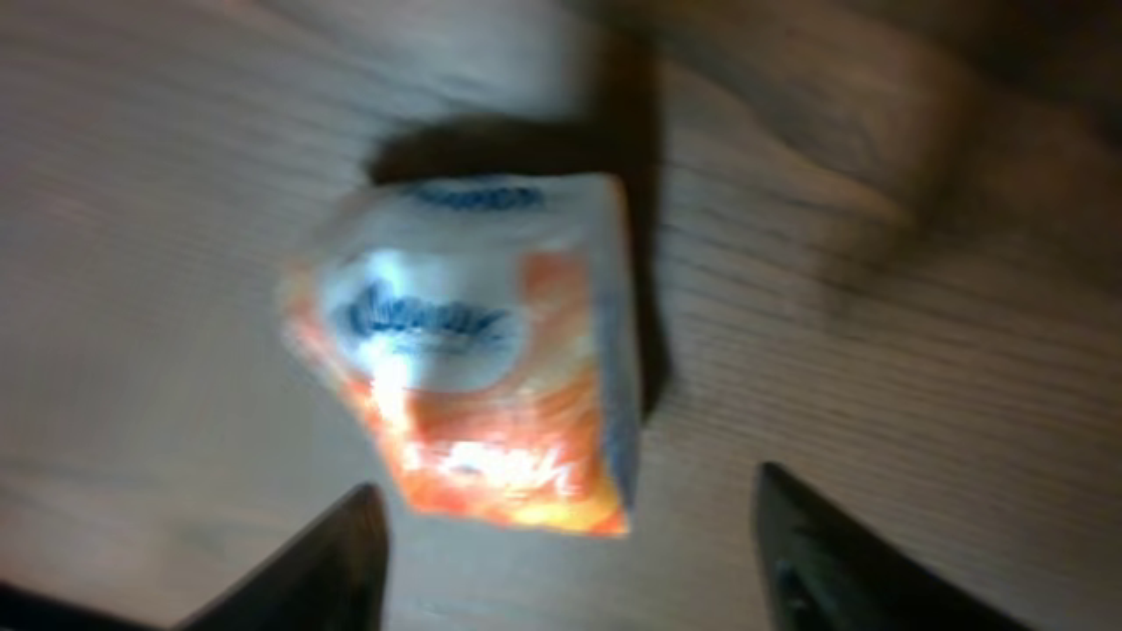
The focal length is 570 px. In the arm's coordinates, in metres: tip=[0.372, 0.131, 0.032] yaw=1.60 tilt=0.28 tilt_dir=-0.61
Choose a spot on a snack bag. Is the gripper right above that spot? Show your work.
Snack bag: pixel (458, 307)
Going straight down, the gripper lands at: (559, 497)
Offset right in the image ≈ -0.017 m
Offset up in the image ≈ 0.035 m
Image right, in the arm's axes = (cos(yaw), sin(yaw)) = (cos(1.60), sin(1.60)) = (-0.029, 1.000)
Image up, in the arm's axes = (-sin(yaw), cos(yaw)) = (-1.000, -0.029)
Move = offset right · image right + offset up · image up = -0.017 · (-0.029, 1.000) + 0.035 · (-1.000, -0.029) = (-0.035, -0.018) m
Target = tip + move = (0.372, 0.131) + (-0.035, -0.018) = (0.337, 0.113) m
Distance to move = √((-0.035)² + (-0.018)²) = 0.039 m
Lined up (within 0.02 m)? 0.039 ≥ 0.02, so no
